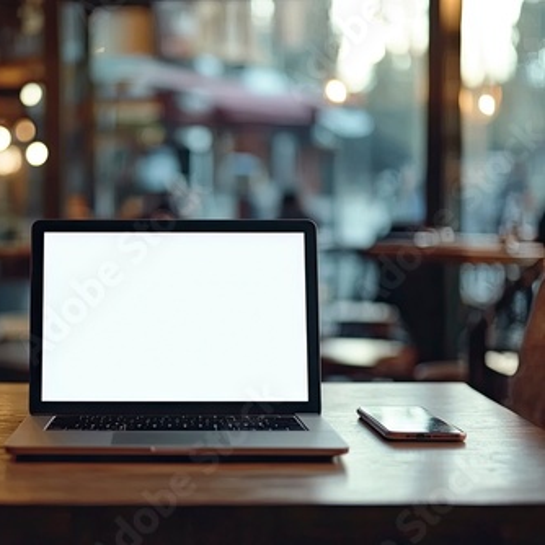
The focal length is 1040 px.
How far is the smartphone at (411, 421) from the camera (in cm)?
134.0
